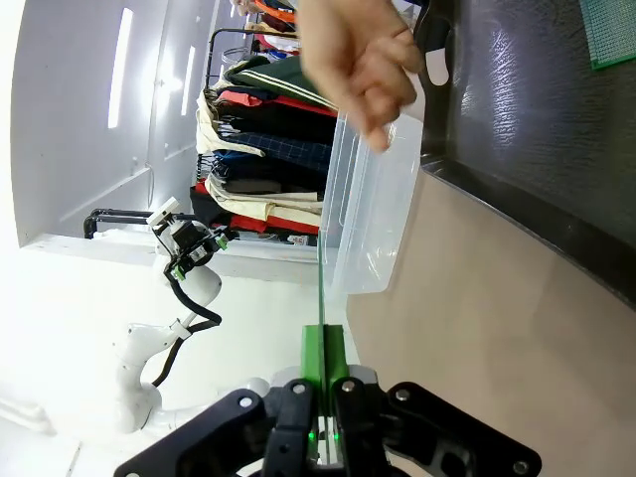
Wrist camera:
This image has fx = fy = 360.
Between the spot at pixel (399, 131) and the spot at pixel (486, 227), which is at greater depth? The spot at pixel (399, 131)
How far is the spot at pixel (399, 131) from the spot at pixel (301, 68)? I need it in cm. 118 cm
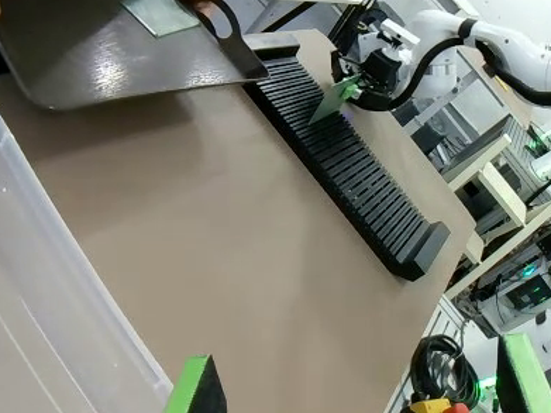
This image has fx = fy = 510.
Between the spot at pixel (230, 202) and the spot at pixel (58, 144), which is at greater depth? The spot at pixel (230, 202)
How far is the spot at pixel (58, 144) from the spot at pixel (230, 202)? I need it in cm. 23 cm
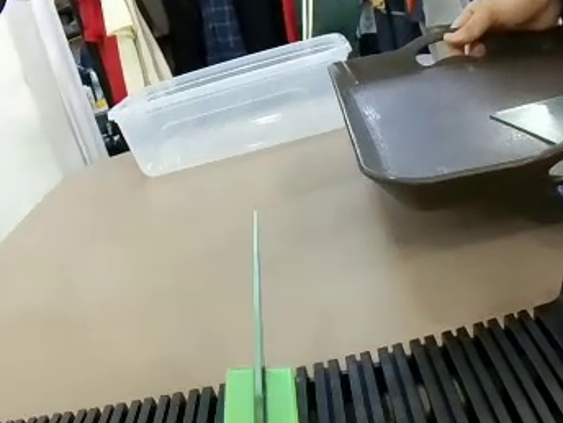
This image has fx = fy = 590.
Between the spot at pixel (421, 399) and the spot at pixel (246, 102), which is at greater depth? The spot at pixel (246, 102)
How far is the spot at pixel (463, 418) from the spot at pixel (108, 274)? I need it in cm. 37 cm
